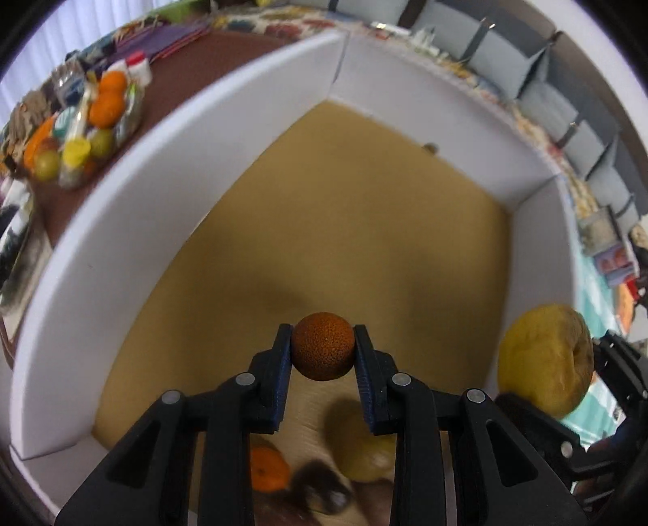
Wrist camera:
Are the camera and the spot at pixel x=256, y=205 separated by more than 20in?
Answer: no
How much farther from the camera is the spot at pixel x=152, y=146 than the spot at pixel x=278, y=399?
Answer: 0.9in
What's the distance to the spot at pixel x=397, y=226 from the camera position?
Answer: 8.5in
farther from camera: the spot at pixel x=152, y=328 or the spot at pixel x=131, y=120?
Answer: the spot at pixel x=131, y=120
